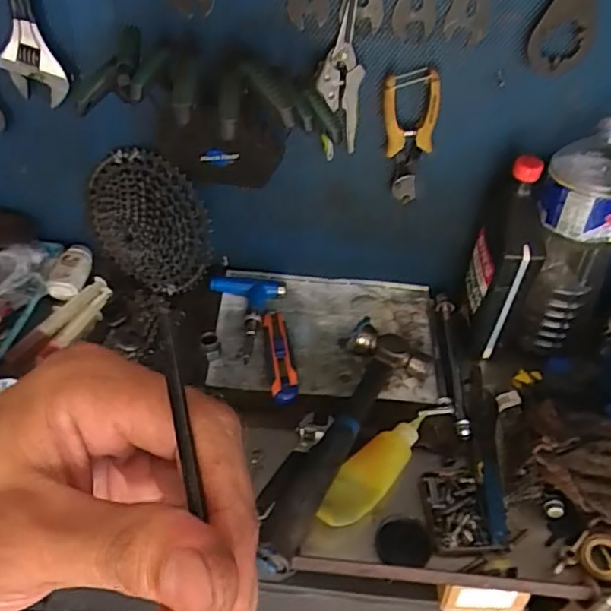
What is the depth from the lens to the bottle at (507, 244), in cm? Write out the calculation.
Edges: (534, 155), (476, 358)
True span across the view ≈ 25.7 cm
Span in the image = √((534 - 476)² + (358 - 155)²) = 211 px
Focal length ≈ 600 px
Distance from the camera = focal length × true span / span in the image = 600 × 25.7 / 211 = 73.1 cm
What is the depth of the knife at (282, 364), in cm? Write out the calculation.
Edges: (275, 311), (286, 404)
True span across the view ≈ 11.9 cm
Span in the image = √((286 - 275)² + (404 - 311)²) = 94 px
Distance from the camera = focal length × true span / span in the image = 600 × 11.9 / 94 = 76.0 cm
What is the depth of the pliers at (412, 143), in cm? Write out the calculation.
Edges: (411, 70), (411, 201)
True span across the view ≈ 15.3 cm
Span in the image = 201 - 70 = 131 px
Distance from the camera = focal length × true span / span in the image = 600 × 15.3 / 131 = 70.1 cm
